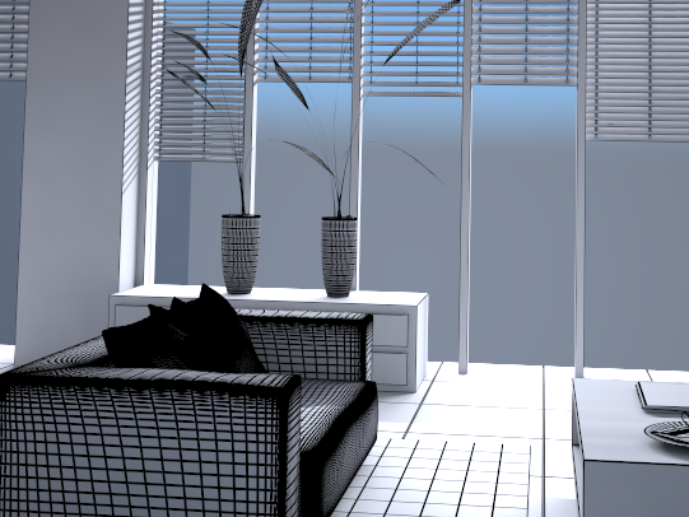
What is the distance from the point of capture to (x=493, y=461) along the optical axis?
15.2 feet

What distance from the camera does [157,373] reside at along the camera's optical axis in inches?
135

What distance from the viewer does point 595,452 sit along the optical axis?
10.6ft

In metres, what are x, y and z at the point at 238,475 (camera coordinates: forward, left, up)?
(3.33, 0.29, -0.60)

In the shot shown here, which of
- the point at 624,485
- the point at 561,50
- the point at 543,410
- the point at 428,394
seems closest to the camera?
the point at 624,485

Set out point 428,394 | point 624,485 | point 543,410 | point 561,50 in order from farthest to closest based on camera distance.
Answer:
1. point 561,50
2. point 428,394
3. point 543,410
4. point 624,485

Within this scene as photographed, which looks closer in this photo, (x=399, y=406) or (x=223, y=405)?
(x=223, y=405)

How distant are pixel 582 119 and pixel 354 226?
4.70ft

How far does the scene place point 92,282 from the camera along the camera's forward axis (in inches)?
259

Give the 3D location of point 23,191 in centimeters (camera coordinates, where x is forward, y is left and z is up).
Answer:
(662, 185, 40)

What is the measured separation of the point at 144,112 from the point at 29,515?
144 inches

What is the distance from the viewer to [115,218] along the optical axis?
21.5ft

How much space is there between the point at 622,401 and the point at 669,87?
2.98m

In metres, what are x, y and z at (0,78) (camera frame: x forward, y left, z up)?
(7.04, 2.14, 1.12)

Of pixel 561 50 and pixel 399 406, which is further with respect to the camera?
pixel 561 50

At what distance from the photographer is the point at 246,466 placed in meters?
3.32

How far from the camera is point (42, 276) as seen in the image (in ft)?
21.8

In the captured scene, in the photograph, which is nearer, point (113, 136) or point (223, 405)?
point (223, 405)

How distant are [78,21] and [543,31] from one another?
271cm

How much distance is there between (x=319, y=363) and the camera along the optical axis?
4.71 meters

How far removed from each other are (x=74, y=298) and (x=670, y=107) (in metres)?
3.59

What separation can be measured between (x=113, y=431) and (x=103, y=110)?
347 cm

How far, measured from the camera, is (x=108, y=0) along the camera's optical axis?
21.1ft
